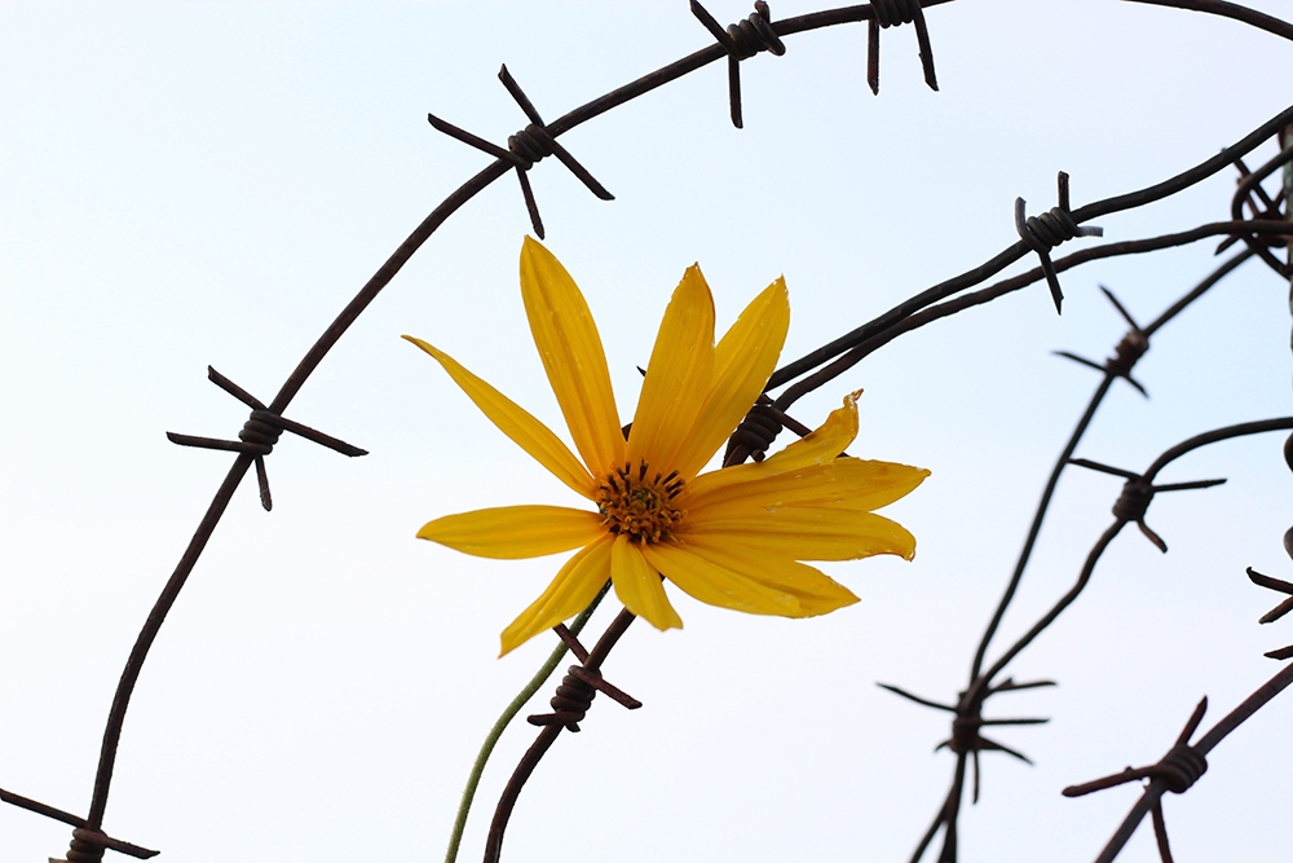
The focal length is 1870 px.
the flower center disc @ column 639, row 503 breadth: 13mm
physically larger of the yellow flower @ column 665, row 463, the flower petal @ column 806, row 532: the yellow flower
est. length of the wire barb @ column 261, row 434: 31mm
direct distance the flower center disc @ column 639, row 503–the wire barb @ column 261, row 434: 62mm
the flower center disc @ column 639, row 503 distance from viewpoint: 275mm
